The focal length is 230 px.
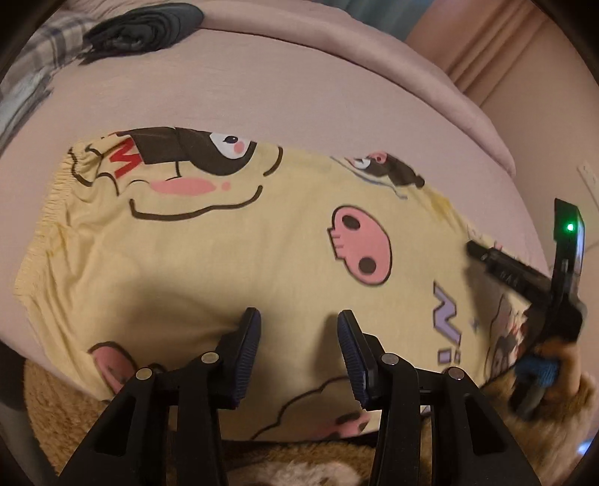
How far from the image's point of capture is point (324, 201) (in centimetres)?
14.5

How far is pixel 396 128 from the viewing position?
250 mm

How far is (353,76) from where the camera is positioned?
12.14 inches

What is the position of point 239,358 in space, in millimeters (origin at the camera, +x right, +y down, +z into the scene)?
(-21, 37, 75)

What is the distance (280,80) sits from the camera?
0.202 meters

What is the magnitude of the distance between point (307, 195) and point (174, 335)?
109 millimetres

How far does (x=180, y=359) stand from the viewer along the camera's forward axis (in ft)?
0.283

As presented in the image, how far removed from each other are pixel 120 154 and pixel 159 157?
0.028 meters

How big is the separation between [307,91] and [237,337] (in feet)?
0.806

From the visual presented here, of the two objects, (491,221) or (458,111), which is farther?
(458,111)

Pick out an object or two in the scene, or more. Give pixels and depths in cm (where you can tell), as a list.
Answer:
- elastic waistband [49,209]
- bunched pink duvet [337,49]
- dark folded garment [146,27]
- fuzzy brown cover [56,411]
- pink bed sheet [224,93]: 15.7 cm

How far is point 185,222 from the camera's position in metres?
0.107

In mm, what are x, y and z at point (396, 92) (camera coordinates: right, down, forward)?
(204, -335, 360)

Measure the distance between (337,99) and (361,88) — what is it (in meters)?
0.114

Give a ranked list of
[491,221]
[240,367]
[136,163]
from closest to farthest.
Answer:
[240,367]
[136,163]
[491,221]

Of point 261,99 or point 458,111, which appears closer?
point 261,99

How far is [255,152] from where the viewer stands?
0.454ft

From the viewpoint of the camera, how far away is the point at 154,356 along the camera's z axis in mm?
82
